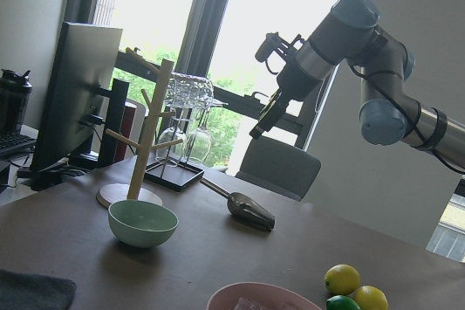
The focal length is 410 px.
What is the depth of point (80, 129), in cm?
107.0
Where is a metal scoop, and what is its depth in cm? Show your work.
Location: (245, 210)
Edges: (200, 182), (273, 225)
Span in the image = √((273 − 200)² + (225 − 182)²) = 85 px
Actual span ≈ 23.4 cm
Depth = focal length × actual span / span in the image = 410 × 23.4 / 85 = 112.9 cm
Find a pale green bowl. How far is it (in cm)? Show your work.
Location: (152, 219)
Edges: (109, 223), (177, 223)
Span in the image = 177 − 109 = 68 px
Actual span ≈ 13.0 cm
Depth = focal length × actual span / span in the image = 410 × 13.0 / 68 = 78.4 cm
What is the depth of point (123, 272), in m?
0.70
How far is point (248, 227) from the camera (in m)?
1.06
